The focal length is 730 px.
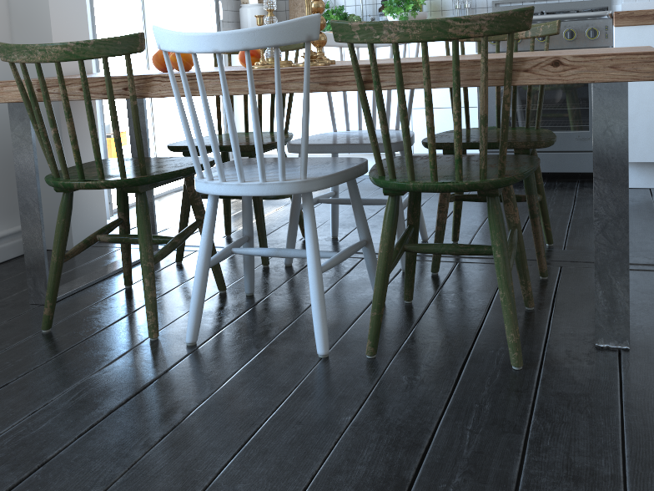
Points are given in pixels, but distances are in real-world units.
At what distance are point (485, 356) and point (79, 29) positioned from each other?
2180 millimetres

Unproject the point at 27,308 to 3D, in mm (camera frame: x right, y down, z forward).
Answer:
(-945, 192, 2412)

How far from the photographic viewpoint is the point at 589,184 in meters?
3.80

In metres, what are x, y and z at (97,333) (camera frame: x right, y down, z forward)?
(-0.65, 0.24, 2.15)

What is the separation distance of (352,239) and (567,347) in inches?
50.6

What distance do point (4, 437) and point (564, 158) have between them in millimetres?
3043

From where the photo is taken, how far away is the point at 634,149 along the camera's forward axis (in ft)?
11.5

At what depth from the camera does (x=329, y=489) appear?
1341mm

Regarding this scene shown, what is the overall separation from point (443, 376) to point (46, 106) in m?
1.24

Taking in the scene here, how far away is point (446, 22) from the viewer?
1.52m

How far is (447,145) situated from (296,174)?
65 centimetres

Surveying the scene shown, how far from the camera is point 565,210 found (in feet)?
10.6

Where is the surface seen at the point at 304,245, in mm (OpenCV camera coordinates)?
(-89, -1, 2919)

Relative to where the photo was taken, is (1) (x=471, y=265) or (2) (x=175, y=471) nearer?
(2) (x=175, y=471)

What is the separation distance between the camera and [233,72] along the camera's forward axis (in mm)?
1823

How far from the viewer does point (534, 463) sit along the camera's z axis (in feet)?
4.52

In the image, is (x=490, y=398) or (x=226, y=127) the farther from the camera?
(x=226, y=127)

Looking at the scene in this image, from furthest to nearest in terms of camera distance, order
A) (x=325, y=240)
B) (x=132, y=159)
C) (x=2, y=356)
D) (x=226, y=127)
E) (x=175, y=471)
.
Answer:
(x=226, y=127), (x=325, y=240), (x=132, y=159), (x=2, y=356), (x=175, y=471)

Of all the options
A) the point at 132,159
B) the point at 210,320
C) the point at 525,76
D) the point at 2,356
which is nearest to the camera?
the point at 525,76

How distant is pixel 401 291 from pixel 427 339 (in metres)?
0.40

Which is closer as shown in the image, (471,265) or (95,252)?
(471,265)

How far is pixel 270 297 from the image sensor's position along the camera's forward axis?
236 centimetres

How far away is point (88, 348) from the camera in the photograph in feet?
6.71
